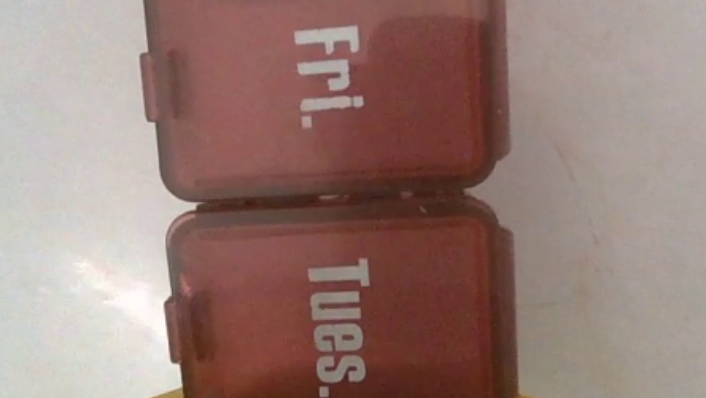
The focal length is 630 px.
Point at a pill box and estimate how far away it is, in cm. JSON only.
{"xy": [321, 64], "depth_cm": 6.7}
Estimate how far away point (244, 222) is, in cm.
7.1
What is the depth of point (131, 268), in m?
0.132
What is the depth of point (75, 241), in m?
0.134
